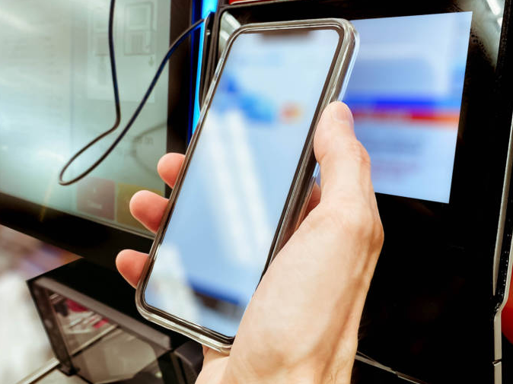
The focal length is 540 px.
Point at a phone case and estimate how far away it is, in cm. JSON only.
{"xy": [297, 184], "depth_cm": 22.8}
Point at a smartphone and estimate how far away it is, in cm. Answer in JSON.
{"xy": [244, 175], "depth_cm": 25.1}
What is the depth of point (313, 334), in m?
0.194
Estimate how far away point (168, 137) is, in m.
0.302
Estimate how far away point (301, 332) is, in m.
0.194
